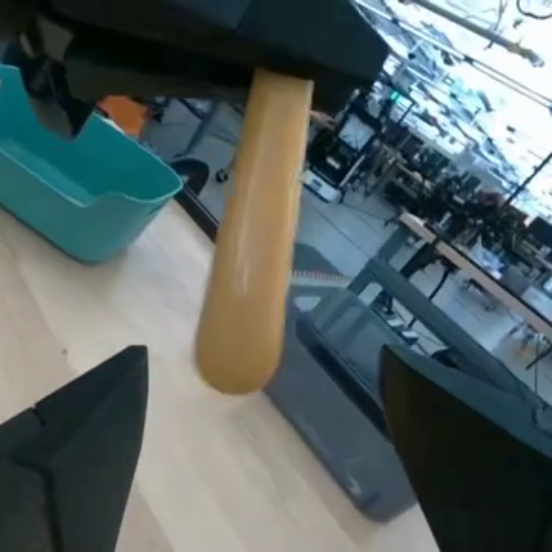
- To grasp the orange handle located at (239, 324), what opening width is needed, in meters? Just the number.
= 0.014
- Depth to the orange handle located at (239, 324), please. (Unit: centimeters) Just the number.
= 8.4
